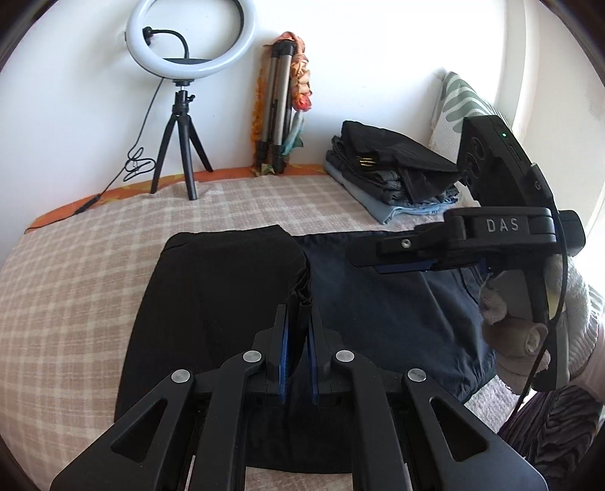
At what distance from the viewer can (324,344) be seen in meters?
0.085

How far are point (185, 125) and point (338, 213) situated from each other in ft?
1.023

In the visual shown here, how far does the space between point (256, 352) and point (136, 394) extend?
0.465ft

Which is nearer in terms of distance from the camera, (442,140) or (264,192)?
(264,192)

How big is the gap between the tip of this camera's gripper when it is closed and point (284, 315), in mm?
27

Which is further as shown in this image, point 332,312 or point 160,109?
point 160,109

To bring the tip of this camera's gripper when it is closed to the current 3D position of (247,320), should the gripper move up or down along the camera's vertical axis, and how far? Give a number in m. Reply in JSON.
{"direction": "down", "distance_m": 0.024}

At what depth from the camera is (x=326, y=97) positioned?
470 mm

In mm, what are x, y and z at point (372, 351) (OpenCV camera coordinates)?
(69, 92, 192)

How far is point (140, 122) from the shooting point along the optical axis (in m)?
0.343

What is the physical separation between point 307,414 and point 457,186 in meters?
0.716

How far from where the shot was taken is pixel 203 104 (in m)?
0.380

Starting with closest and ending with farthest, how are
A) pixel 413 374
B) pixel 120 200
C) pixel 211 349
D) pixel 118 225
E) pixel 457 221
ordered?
pixel 413 374, pixel 457 221, pixel 211 349, pixel 118 225, pixel 120 200

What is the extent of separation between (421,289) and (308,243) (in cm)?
15.4

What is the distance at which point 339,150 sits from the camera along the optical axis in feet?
1.544

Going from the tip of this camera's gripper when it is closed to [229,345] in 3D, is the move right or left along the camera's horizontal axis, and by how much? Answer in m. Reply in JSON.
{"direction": "left", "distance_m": 0.055}

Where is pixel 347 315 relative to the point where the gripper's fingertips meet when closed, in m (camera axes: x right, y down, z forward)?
(0.048, 0.028, 0.088)

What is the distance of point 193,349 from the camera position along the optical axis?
16.2 cm

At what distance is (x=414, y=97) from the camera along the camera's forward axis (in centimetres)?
54.5

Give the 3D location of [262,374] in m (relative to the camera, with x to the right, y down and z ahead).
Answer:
(-0.012, 0.043, 0.072)

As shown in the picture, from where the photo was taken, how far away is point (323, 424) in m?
0.140

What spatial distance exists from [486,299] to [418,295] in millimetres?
124

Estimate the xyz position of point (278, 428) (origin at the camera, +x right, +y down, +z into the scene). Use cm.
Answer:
(-1.4, 12.9, 13.4)

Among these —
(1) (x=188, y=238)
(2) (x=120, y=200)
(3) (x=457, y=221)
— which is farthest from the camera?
(2) (x=120, y=200)

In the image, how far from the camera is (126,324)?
17.8 cm

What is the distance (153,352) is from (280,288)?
0.133m

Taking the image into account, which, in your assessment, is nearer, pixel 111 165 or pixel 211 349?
pixel 211 349
